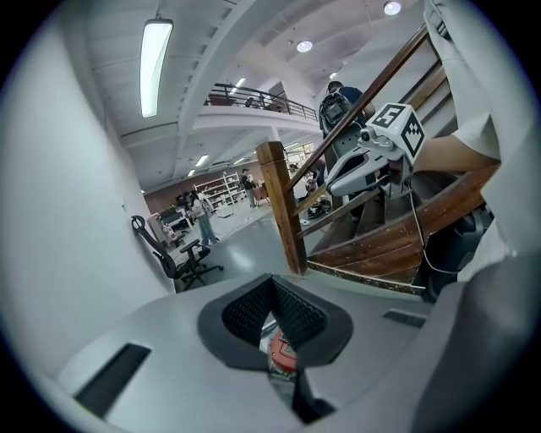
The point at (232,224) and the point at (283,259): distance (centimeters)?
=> I get 259.6 centimeters.
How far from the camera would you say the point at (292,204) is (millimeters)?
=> Somewhere near 1051 millimeters.
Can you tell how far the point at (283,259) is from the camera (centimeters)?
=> Its depth is about 163.3 centimeters.
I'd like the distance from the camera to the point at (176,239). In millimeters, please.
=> Maybe 1534 millimeters.
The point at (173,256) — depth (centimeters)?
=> Roughly 125.3 centimeters from the viewpoint.
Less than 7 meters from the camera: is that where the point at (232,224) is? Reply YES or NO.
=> YES
